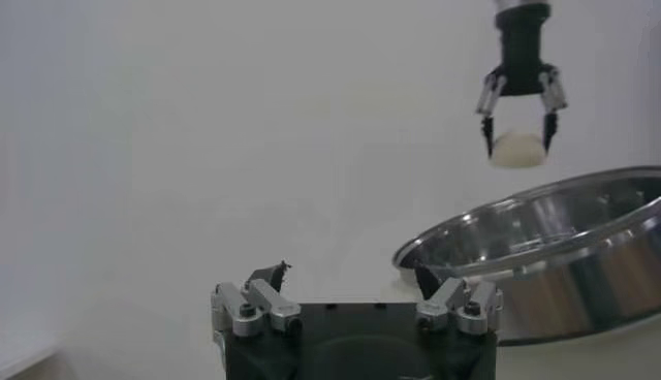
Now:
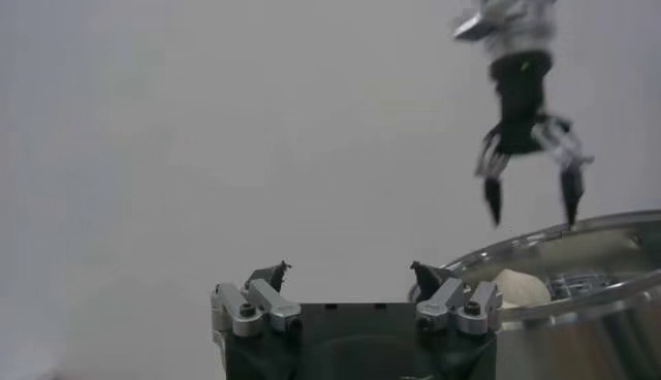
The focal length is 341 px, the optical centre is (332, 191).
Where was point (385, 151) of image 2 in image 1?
[369, 121]
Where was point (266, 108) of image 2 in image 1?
[248, 80]
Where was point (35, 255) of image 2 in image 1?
[19, 236]
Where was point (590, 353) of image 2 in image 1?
[557, 298]
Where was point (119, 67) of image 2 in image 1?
[92, 40]
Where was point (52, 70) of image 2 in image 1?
[19, 44]
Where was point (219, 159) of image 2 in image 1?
[202, 133]
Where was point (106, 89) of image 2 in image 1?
[80, 63]
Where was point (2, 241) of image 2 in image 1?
out of view
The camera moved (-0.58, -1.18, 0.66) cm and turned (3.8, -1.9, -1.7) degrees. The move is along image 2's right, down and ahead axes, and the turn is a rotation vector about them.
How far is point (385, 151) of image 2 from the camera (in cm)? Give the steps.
In image 1: (369, 121)
Lens distortion: small
With the camera's turn undone = (369, 121) rotated by (-3.8, 1.9, 1.7) degrees = (382, 145)
Parallax in y = 145 − 151 = -6 px, too small to triangulate
Depth by eye ≈ 68.1 cm
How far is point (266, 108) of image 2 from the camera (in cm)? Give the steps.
In image 1: (248, 80)
Lens distortion: small
With the camera's turn undone = (248, 80) rotated by (-3.8, 1.9, 1.7) degrees = (264, 103)
Parallax in y = 103 − 108 = -5 px, too small to triangulate
Depth by eye ≈ 68.0 cm
